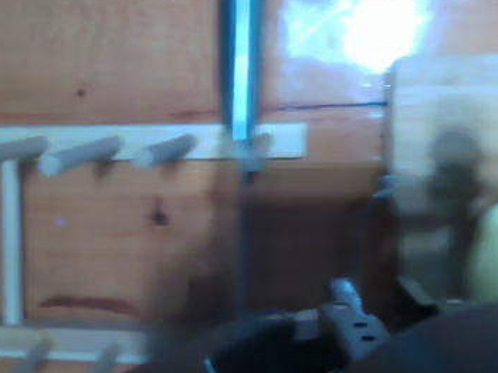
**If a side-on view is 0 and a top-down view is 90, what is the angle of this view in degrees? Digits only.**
80

